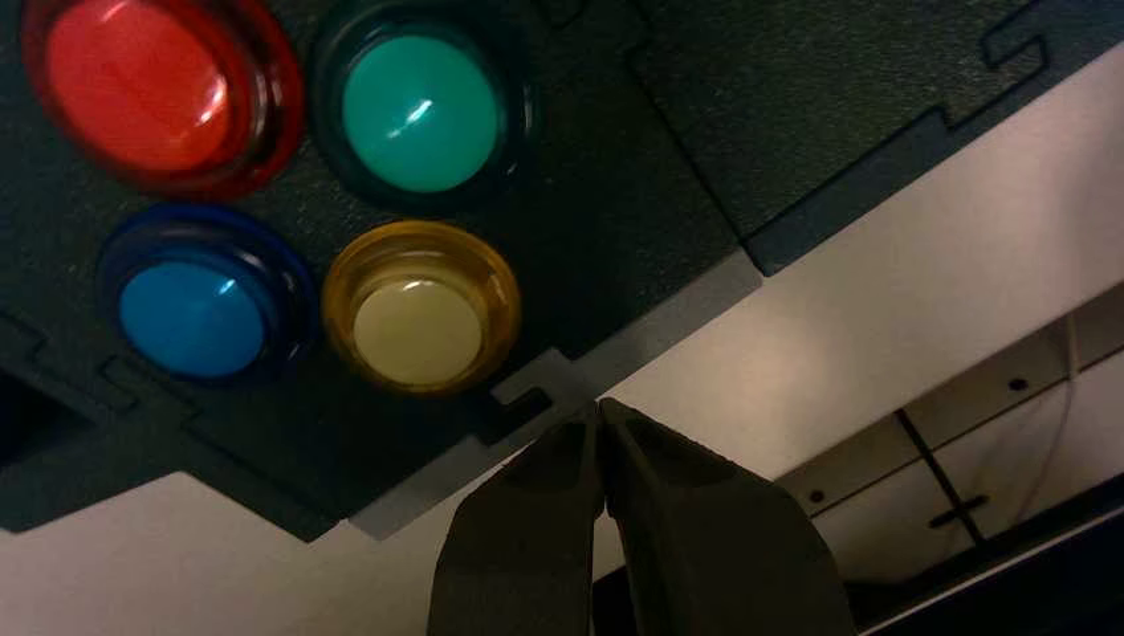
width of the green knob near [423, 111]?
roughly 0.020 metres

